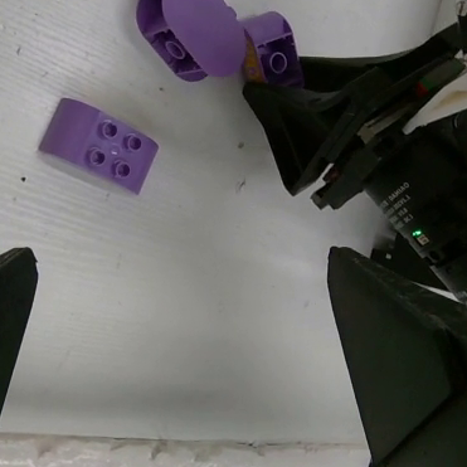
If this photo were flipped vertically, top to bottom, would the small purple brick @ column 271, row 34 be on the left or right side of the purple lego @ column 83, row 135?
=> right
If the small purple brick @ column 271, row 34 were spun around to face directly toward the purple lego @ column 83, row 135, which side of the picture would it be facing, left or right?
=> left
